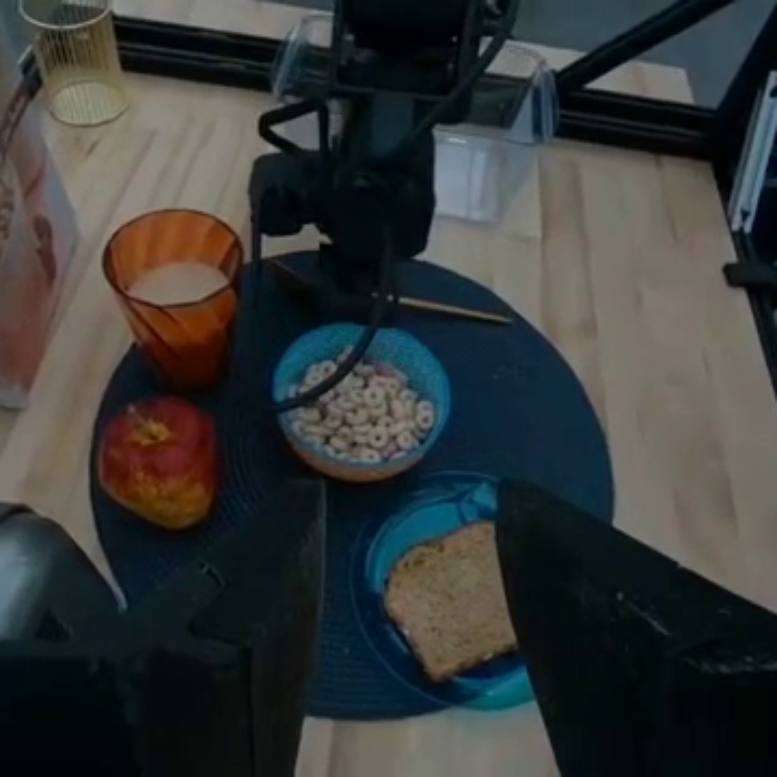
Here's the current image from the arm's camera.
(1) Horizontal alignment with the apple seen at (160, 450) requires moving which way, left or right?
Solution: left
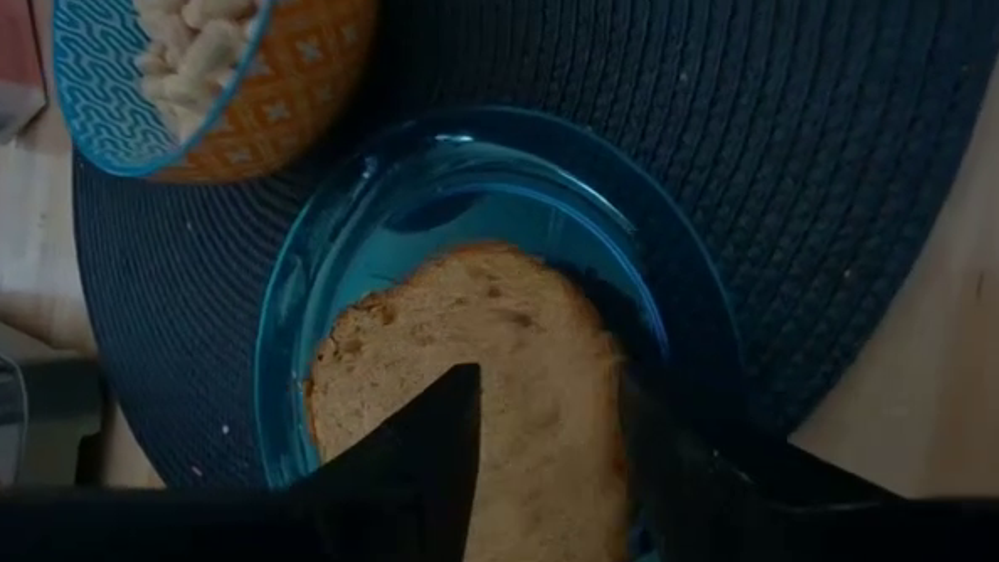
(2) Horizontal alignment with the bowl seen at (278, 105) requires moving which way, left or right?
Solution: left
